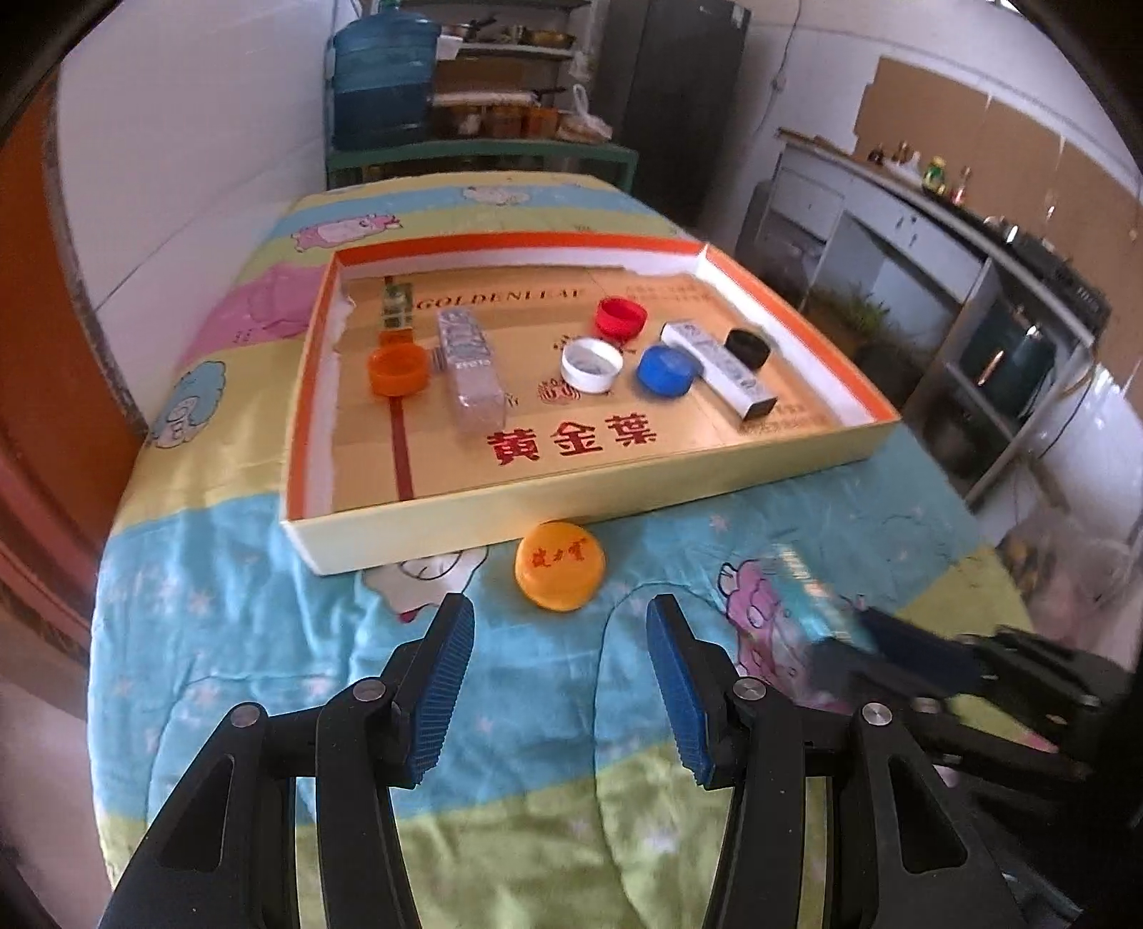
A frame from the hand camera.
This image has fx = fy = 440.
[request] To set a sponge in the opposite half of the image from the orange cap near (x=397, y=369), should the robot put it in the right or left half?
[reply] right
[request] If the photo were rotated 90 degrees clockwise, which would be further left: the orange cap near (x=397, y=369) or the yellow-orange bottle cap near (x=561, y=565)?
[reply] the yellow-orange bottle cap
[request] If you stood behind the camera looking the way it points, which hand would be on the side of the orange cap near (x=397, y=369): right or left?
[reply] left
